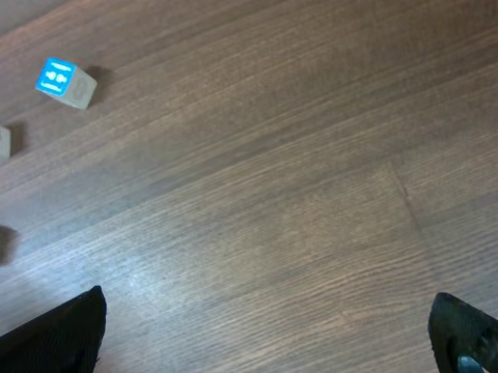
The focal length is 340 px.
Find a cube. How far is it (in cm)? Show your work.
Pixel: (66, 83)
Opposite edges: (59, 99), (75, 65)
Size in pixels = √((75 − 59)² + (99 − 65)²) = 38 px
Physical size ≈ 3.3 cm
Distance = focal length × physical size / size in pixels = 340 × 3.3 / 38 = 29.5 cm
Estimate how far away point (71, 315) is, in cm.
7.9
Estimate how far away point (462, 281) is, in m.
0.24
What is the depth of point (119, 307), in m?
0.27
